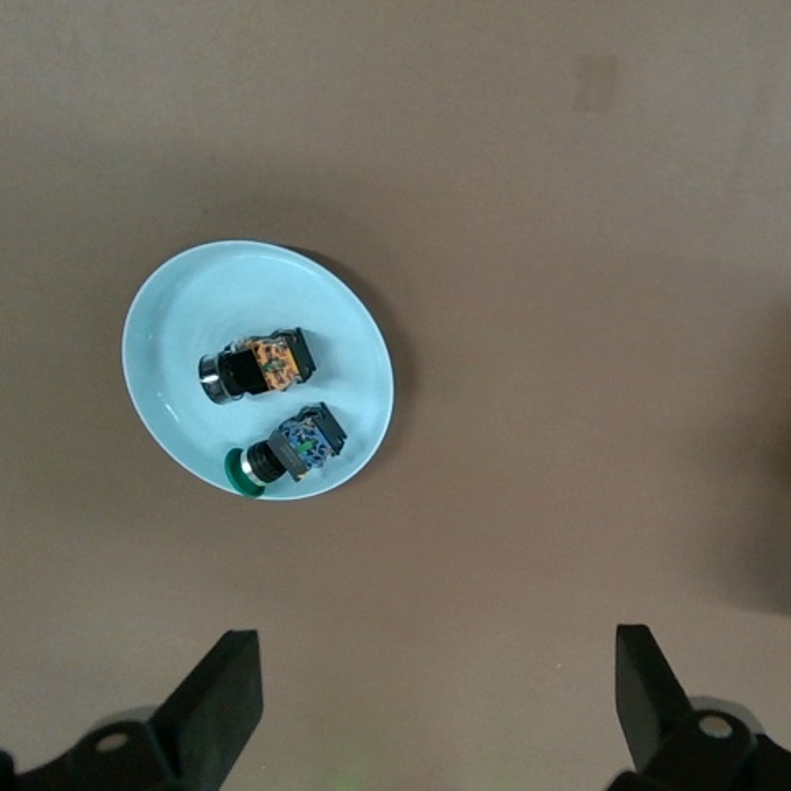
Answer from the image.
Q1. Could you tell me how far to the left or right the light blue plate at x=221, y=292 is from the fingers? Roughly is fine.
A1. About 16 centimetres to the left, I think.

Q2. How far is the light blue plate from where the picture was taken? Roughly is fine.
A2. It's 42 centimetres away.

Q3. Report the light blue plate's offset above or below the gripper's aim line in the tool frame. Roughly is fine.
A3. Around 11 centimetres up, I think.

